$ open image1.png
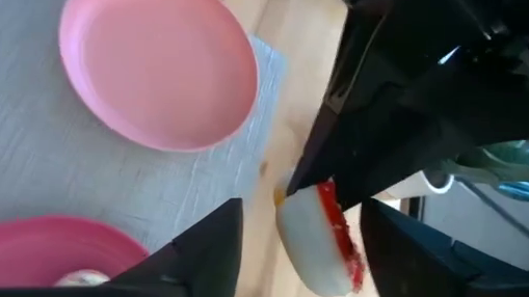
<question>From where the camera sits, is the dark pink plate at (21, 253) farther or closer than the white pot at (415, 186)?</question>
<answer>closer</answer>
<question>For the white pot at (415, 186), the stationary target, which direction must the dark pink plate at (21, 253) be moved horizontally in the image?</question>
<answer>right</answer>
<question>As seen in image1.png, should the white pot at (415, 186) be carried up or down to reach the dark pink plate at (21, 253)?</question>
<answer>down</answer>
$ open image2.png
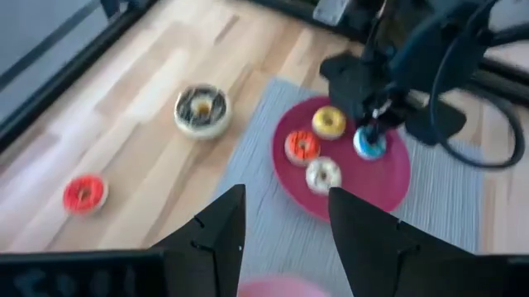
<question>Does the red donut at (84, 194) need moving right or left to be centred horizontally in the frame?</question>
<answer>right</answer>
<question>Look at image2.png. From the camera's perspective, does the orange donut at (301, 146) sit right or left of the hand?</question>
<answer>right</answer>
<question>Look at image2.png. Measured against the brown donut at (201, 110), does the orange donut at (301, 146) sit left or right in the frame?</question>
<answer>right</answer>
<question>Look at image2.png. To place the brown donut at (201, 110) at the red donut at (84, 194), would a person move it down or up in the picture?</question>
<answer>down</answer>
